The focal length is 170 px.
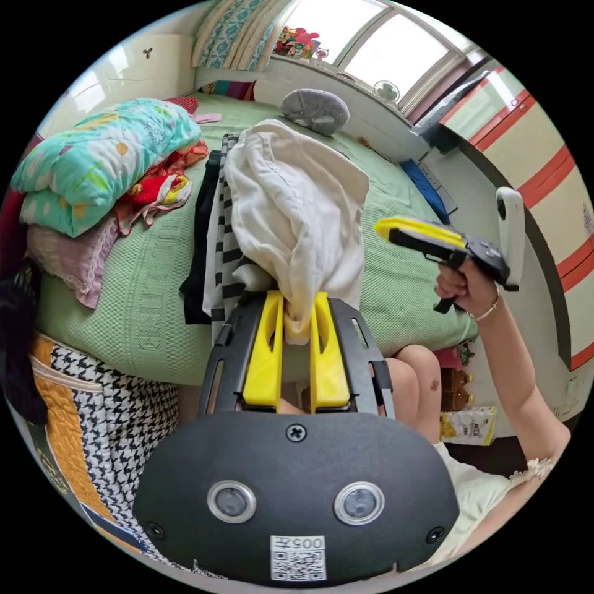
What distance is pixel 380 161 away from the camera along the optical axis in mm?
1113

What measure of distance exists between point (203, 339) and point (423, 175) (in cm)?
221.0

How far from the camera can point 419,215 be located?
890mm

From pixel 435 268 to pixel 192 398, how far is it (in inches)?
49.39

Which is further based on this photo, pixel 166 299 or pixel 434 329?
pixel 434 329

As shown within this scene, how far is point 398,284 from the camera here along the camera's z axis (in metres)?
0.54

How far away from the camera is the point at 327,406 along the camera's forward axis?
2.48 inches

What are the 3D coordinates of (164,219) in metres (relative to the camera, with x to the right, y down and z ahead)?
(-0.311, -0.189, 0.302)

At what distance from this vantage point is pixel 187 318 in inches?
10.27

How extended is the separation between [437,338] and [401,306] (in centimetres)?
26.3

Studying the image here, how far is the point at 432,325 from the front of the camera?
0.54 meters

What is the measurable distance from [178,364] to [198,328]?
80 millimetres

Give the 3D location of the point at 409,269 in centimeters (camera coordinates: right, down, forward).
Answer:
(42.6, -12.3, 58.7)

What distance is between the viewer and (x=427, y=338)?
1.712 ft

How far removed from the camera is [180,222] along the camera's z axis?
0.32m

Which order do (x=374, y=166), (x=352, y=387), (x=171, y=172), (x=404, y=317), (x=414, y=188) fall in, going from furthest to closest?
(x=414, y=188) > (x=374, y=166) > (x=404, y=317) > (x=171, y=172) > (x=352, y=387)

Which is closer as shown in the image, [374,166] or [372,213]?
[372,213]

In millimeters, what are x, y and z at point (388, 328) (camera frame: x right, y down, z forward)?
(255, 76, 456)

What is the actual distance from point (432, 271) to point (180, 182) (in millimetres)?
975

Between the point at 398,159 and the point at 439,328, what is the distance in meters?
1.83

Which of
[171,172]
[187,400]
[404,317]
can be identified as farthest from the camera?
[187,400]

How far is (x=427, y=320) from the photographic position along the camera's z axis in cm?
53.0
